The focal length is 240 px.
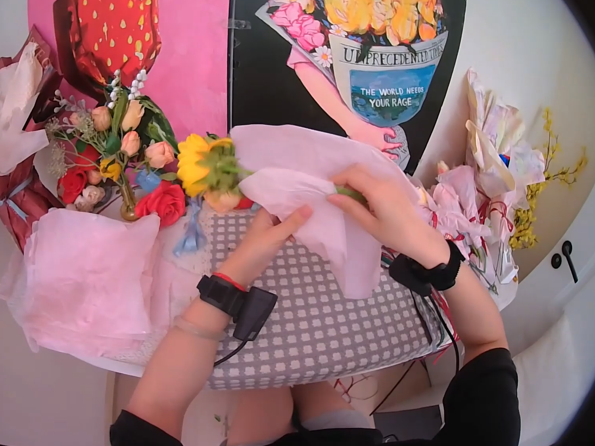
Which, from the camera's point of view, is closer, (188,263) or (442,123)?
(188,263)

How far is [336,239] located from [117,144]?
314 mm

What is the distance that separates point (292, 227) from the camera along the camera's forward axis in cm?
29.4

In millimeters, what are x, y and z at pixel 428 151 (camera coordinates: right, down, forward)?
(341, -175, 537)

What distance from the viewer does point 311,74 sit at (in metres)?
0.368

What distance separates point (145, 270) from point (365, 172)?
311mm

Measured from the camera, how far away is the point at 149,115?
1.198ft

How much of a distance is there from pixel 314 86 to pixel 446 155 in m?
0.417

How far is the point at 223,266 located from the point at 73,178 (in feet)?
1.080

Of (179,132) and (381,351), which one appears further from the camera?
(179,132)

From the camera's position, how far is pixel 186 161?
0.825ft

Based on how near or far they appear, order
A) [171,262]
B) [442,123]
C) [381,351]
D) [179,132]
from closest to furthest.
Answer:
[381,351], [171,262], [179,132], [442,123]

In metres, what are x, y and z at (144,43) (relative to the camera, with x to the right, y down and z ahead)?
(-0.241, -0.304, 0.263)

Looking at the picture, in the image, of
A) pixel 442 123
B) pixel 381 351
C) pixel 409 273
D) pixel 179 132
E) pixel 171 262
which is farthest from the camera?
pixel 442 123

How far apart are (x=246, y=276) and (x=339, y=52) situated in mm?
391

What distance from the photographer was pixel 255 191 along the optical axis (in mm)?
281

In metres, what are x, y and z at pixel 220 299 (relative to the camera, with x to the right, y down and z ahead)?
(-0.089, 0.092, 0.269)

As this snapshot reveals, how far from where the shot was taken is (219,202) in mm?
295

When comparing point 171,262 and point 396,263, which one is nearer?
point 396,263

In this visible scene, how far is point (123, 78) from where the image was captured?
292mm

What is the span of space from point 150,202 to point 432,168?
0.673 m

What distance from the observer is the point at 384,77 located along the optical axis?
38.6cm

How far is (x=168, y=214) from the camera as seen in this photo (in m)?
0.399
